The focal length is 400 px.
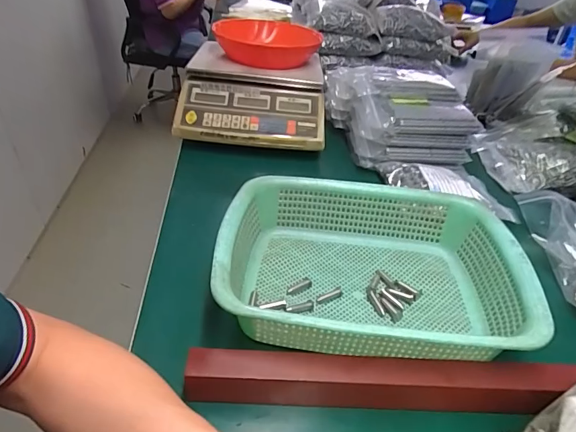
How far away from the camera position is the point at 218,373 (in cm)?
31.2

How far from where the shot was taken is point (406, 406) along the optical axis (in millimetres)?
340

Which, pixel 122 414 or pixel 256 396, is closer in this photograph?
pixel 122 414

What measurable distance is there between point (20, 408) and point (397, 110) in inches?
24.11

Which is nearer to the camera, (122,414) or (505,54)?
(122,414)

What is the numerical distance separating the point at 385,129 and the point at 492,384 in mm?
413

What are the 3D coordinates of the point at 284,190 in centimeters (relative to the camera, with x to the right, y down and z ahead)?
(-0.5, -3.2, 48.4)

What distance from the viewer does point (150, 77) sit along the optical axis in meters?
2.125

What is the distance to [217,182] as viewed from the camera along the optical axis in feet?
2.237

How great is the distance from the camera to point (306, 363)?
330 millimetres

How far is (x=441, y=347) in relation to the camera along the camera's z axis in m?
0.342

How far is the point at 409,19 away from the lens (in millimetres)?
939

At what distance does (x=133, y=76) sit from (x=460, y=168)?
1941mm

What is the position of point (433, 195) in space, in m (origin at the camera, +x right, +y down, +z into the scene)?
(0.174, -0.025, 0.477)

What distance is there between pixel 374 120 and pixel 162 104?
1.964 m

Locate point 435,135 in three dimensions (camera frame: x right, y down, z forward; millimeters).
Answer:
(244, -134, 659)

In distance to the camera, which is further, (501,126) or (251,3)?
(251,3)

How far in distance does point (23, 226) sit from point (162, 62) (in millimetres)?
1065

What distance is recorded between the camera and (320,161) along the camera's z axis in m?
0.709

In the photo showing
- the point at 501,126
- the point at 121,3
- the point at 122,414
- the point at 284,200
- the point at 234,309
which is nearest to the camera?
the point at 122,414

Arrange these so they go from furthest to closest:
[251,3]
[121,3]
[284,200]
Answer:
[121,3], [251,3], [284,200]

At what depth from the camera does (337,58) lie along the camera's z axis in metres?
0.972

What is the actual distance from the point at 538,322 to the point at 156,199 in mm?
1761
